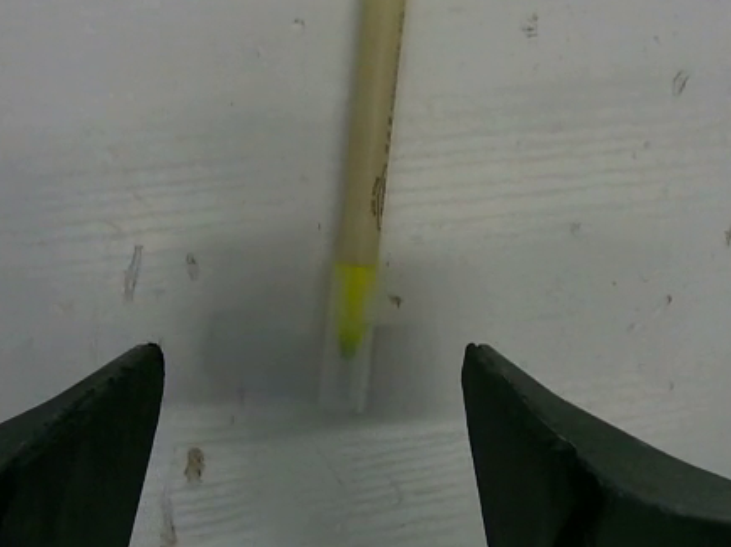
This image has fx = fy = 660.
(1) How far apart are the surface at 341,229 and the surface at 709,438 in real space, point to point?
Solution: They're about 0.121 m apart.
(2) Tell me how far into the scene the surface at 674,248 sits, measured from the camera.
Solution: 0.180 m or so.
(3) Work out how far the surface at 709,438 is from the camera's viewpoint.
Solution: 0.188 m, roughly.
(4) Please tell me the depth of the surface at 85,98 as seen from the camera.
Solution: Around 0.166 m.
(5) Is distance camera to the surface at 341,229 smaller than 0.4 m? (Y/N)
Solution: Y
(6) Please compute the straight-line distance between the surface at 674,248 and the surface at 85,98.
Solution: Estimated: 0.163 m.
